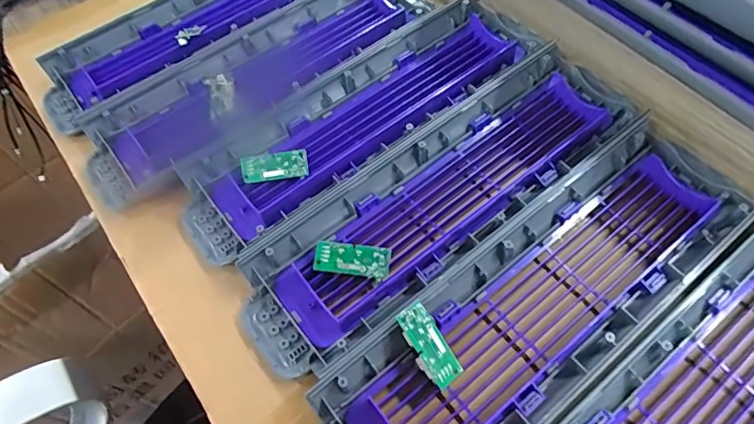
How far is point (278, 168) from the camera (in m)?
0.33
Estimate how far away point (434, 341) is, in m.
0.26
